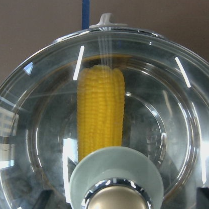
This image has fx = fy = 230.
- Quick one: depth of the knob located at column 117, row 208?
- 141 millimetres
